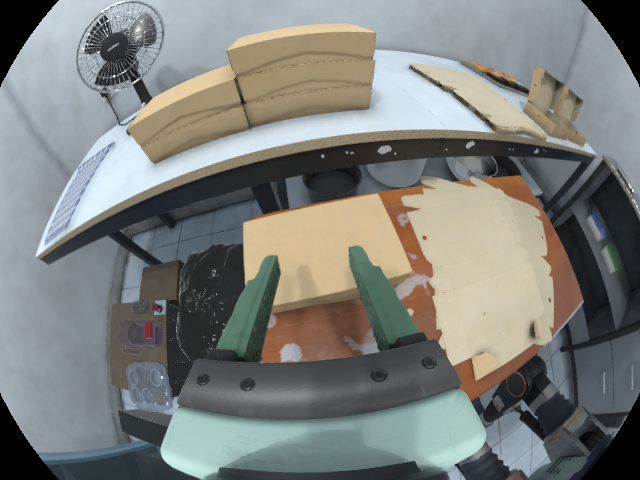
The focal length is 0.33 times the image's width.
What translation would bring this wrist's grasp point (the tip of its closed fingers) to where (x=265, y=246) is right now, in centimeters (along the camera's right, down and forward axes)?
(-6.2, -0.8, 8.9)

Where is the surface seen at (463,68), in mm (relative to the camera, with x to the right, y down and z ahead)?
(573, -685, 517)

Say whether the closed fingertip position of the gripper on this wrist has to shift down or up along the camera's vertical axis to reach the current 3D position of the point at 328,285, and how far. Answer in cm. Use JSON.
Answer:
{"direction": "down", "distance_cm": 3.3}

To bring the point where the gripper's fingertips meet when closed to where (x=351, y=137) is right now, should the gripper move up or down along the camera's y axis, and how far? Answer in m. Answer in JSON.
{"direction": "up", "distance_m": 0.153}

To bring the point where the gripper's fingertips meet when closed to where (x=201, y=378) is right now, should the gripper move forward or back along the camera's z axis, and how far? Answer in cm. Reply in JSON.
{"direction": "back", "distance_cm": 11.9}

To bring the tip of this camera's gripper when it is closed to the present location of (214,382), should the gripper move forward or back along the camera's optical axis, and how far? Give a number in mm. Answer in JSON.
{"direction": "back", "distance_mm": 119}

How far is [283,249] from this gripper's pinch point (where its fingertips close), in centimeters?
9.3

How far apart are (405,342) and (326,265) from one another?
0.564ft

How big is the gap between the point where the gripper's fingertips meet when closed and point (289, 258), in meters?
0.08

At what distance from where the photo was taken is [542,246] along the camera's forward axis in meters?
0.31

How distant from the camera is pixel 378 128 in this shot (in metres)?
0.26

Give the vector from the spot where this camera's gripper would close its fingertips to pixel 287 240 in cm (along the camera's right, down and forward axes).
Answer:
(-3.5, -1.5, 9.0)

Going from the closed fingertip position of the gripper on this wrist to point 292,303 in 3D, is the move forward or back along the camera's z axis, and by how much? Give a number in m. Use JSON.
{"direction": "forward", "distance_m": 0.058}

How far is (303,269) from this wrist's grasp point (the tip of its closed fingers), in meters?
0.07

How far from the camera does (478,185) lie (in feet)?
1.32

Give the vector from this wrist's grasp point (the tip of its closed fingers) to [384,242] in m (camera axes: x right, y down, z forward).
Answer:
(0.082, -0.013, 0.079)

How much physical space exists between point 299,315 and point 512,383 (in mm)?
671

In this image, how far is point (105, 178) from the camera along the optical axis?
30.0 cm

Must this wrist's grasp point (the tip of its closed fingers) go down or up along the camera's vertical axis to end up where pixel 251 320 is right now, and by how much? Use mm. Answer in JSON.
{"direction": "down", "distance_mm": 22}

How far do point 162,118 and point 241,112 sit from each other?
123 millimetres
